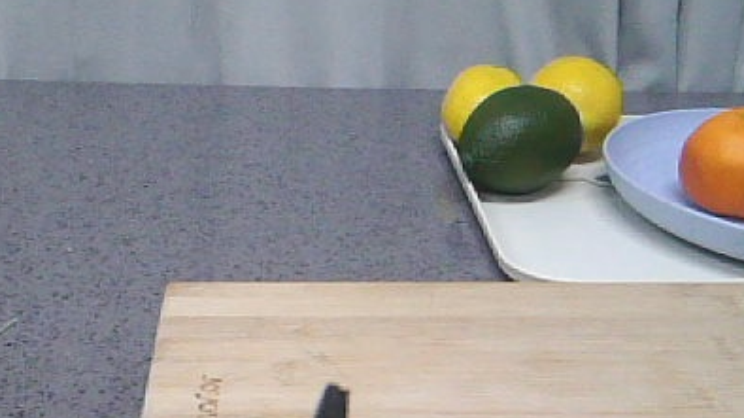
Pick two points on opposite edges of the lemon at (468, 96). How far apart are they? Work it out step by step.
Physical size ≈ 5.6 cm
Edges: (443, 118), (503, 67)
Size in the image = √((503 - 443)² + (118 - 67)²) = 79 px
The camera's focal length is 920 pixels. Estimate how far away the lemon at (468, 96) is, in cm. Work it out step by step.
Depth = focal length · physical size / size in the image = 920 · 5.6 / 79 = 65.2 cm
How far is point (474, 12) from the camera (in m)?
0.777
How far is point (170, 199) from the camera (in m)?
0.592
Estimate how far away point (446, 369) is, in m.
0.400
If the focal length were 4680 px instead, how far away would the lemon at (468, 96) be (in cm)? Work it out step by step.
Depth = focal length · physical size / size in the image = 4680 · 5.6 / 79 = 331.7 cm
